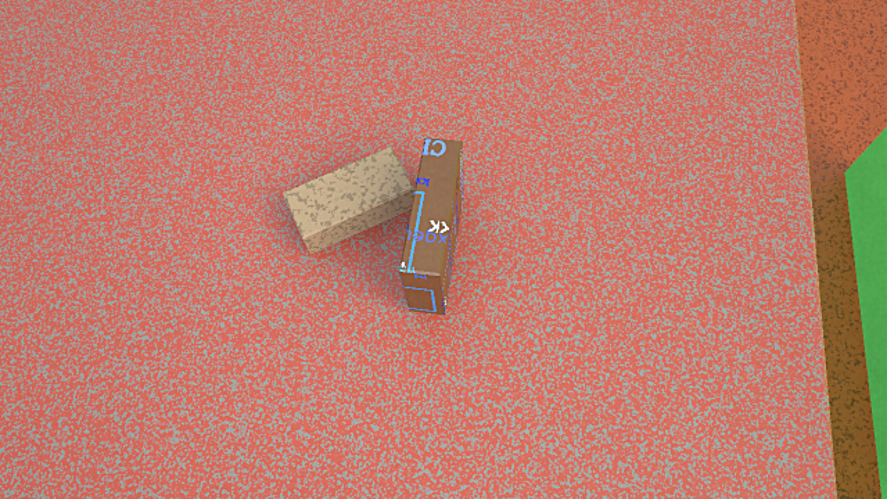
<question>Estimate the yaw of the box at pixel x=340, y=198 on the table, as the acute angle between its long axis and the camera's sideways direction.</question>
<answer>26 deg</answer>
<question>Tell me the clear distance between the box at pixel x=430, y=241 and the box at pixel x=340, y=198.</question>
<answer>0.5 centimeters</answer>
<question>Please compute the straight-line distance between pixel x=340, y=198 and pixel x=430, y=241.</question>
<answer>5.8 centimeters</answer>
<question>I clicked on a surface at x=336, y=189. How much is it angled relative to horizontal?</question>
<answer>0 deg</answer>
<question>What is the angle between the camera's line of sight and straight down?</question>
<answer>27 deg</answer>
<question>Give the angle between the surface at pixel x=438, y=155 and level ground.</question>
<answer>0 deg</answer>
